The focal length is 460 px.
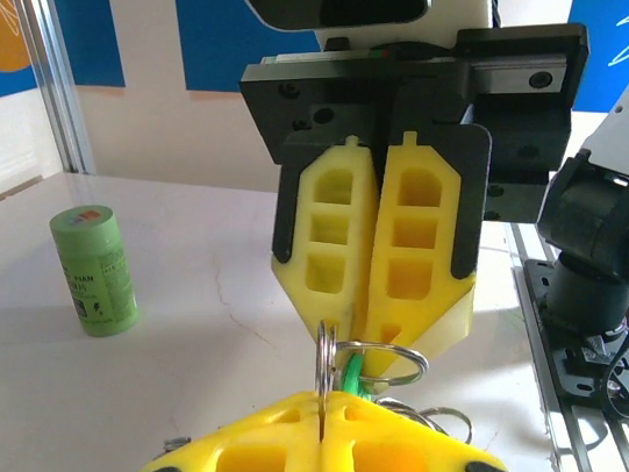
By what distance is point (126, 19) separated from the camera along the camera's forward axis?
711 mm

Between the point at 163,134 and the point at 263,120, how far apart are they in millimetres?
688

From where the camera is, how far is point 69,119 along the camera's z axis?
79.1 centimetres

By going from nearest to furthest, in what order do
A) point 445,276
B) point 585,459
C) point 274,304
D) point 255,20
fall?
1. point 445,276
2. point 585,459
3. point 274,304
4. point 255,20

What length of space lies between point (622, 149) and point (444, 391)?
21.9 centimetres

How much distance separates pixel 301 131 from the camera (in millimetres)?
132

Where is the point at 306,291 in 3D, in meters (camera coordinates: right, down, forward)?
(-0.002, 0.015, 0.120)

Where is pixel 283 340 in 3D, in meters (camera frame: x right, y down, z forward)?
(-0.027, 0.091, 0.399)

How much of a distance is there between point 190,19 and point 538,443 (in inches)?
27.25

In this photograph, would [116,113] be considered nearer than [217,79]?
No

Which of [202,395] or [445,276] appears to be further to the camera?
[202,395]

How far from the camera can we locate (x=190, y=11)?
26.91 inches

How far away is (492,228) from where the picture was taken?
582mm

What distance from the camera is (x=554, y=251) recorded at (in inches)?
20.73

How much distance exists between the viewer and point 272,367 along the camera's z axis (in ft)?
1.216

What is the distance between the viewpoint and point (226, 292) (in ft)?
1.520

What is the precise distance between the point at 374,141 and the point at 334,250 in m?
0.034

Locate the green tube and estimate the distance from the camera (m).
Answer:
(94, 270), 0.371 m
